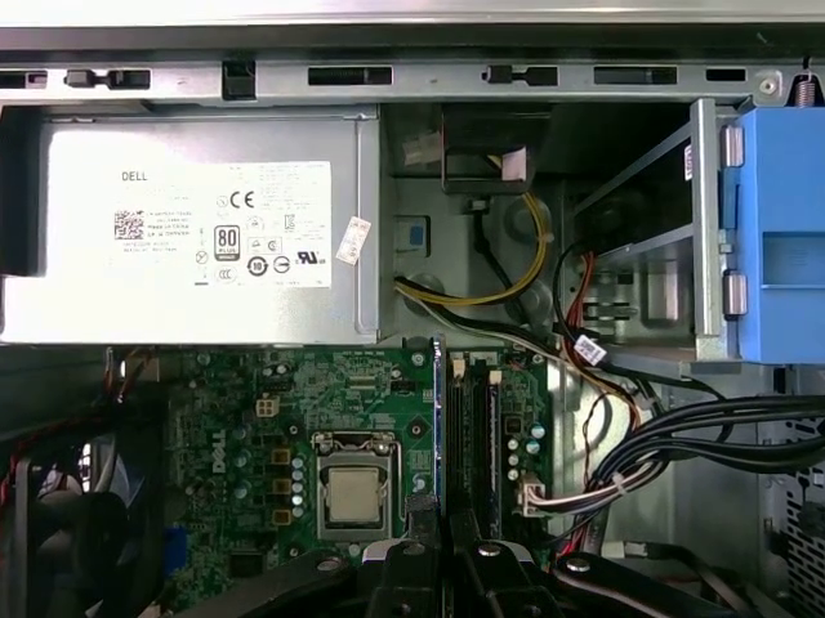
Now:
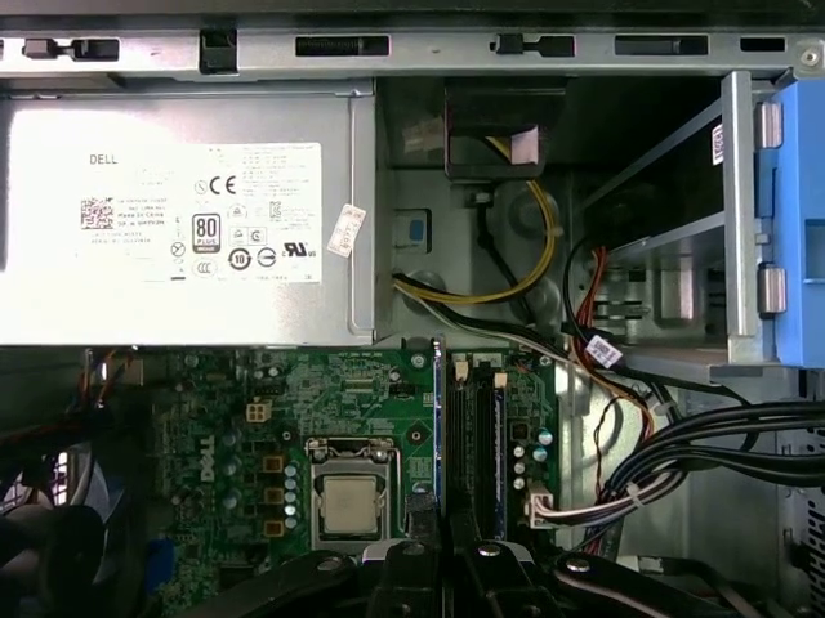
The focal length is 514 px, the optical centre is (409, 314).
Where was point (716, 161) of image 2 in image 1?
[687, 177]
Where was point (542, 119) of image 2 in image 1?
[529, 139]
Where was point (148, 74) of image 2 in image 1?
[176, 100]
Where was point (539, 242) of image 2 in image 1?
[532, 247]
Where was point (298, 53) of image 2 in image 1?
[310, 82]
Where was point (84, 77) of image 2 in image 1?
[118, 104]
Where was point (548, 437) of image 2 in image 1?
[541, 430]
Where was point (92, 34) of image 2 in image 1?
[126, 65]
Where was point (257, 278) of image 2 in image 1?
[273, 284]
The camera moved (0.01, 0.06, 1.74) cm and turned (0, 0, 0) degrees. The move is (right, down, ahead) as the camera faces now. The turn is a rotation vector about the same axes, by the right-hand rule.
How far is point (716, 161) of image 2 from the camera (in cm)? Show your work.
Same point in image 1: (687, 177)
Lens distortion: small
Without the rotation = (687, 177) rotated by (0, 0, 0) degrees = (687, 177)
Disparity in x = 687 − 716 = -29 px
Pixels from centre = 687 − 409 = 278 px
Depth = (focal length × move right − pixels from centre × move ahead) / disparity = (514 × 0.01 − 278 × 1.74) / (-29) = (5.14 − 483.72) / (-29) = -478.58 / (-29) = 16.5 cm
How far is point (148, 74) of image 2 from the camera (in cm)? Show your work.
Same point in image 1: (176, 100)
Lens distortion: small
Without the rotation = (176, 100) rotated by (0, 0, 0) degrees = (176, 100)
Disparity in x = 176 − 148 = 28 px
Pixels from centre = 176 − 409 = -233 px
Depth = (focal length × move right − pixels from centre × move ahead) / disparity = (514 × 0.01 − (-233) × 1.74) / 28 = (5.14 − (-405.42)) / 28 = 410.56 / 28 = 14.7 cm
